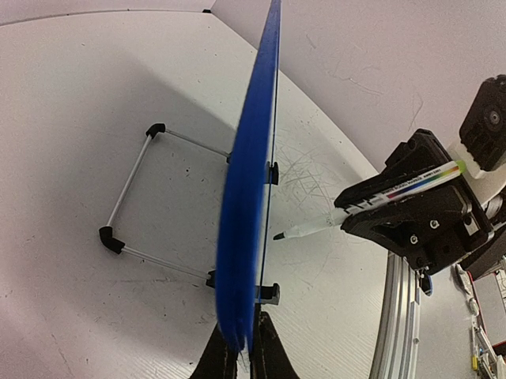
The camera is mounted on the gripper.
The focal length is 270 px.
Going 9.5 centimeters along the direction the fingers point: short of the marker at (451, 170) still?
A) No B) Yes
A)
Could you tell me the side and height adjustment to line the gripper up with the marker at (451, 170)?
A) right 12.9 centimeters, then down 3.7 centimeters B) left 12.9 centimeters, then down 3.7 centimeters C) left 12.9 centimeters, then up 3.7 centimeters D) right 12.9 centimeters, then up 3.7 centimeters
D)
